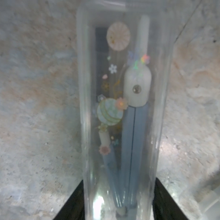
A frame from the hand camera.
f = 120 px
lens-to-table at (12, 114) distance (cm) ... 8.7
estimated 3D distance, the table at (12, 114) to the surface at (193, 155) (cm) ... 12.7
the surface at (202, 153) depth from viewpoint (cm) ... 8.2
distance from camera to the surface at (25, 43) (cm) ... 7.6
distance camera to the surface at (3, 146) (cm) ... 9.4
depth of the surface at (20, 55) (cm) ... 7.8
